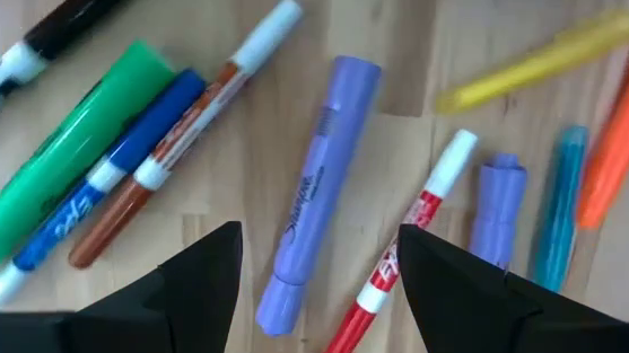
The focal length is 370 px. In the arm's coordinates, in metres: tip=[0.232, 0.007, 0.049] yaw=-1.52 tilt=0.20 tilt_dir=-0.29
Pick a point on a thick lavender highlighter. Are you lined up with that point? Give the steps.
Thick lavender highlighter: at (317, 193)
Where the gripper would land: (312, 209)
Offset right in the picture ≈ 0.002 m
Offset up in the picture ≈ 0.007 m
Picture right, in the arm's axes = (cos(yaw), sin(yaw)) = (cos(-1.52), sin(-1.52)) = (0.051, -0.999)
Picture up, in the arm's axes = (-sin(yaw), cos(yaw)) = (0.999, 0.051)
Move = offset right × picture right + offset up × picture up = 0.002 × (0.051, -0.999) + 0.007 × (0.999, 0.051) = (0.007, -0.002) m
Target = tip + move = (0.232, 0.007) + (0.007, -0.002) = (0.239, 0.005) m
Length of the move = √(0.007² + (-0.002)²) = 0.007 m
Lined up (within 0.02 m)? 0.007 < 0.02, so yes
